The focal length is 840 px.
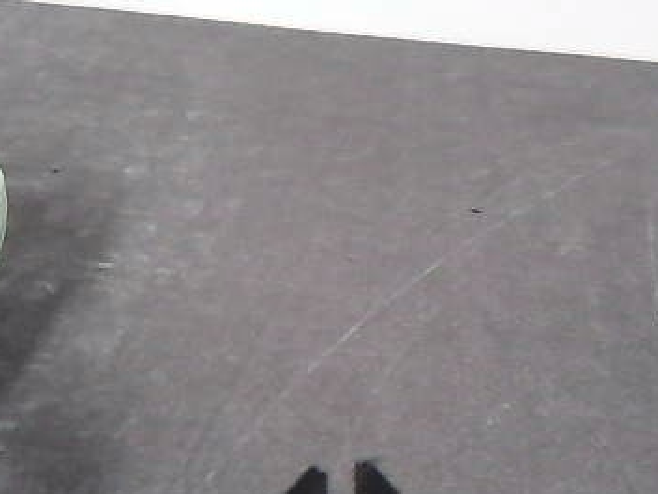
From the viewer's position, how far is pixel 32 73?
0.561 m

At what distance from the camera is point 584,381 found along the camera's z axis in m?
0.332

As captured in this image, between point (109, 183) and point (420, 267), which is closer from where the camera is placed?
point (420, 267)

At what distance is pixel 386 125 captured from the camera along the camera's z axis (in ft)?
1.773

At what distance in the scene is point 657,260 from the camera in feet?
1.381

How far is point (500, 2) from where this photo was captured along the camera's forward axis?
0.682 meters

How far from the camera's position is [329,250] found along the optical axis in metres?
0.401

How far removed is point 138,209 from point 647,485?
0.868 ft

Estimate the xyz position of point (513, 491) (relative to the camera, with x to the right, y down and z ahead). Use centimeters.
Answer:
(6.2, 8.2, 27.9)

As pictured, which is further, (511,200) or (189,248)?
(511,200)

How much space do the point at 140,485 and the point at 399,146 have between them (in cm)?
30.0

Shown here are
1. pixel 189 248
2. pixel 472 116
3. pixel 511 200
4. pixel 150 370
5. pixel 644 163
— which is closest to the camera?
pixel 150 370

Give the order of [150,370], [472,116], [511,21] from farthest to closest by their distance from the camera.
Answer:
1. [511,21]
2. [472,116]
3. [150,370]

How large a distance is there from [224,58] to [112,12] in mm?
132

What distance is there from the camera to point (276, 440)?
0.951ft

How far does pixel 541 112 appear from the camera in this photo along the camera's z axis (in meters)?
0.584

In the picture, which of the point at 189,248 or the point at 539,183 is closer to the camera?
the point at 189,248

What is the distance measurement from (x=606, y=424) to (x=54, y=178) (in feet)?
0.974

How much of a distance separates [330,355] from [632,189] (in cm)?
24.6

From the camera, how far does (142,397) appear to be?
0.992ft

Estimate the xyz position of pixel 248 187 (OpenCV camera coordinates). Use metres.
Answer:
(-0.043, -0.032, 0.452)

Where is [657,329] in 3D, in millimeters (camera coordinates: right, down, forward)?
(144, 36, 368)

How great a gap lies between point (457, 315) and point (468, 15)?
1.294 feet
